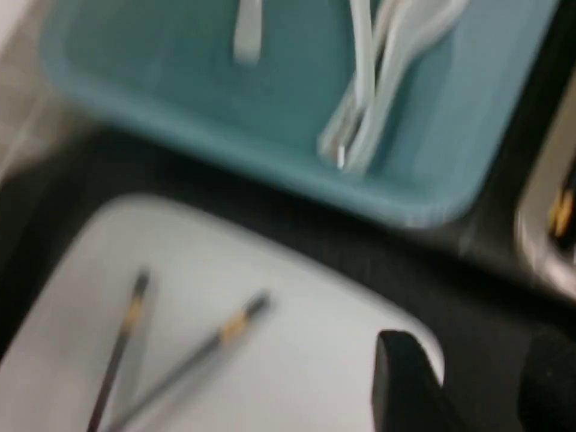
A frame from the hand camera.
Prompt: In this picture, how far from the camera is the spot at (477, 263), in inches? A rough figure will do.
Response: 14 in

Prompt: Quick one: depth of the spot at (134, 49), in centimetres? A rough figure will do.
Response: 33 cm

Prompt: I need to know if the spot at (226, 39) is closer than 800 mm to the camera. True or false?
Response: True

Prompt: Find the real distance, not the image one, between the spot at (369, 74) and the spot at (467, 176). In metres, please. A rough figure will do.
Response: 0.11 m

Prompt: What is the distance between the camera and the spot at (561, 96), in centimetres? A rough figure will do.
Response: 36 cm

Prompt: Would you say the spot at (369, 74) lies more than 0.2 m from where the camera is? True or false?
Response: True

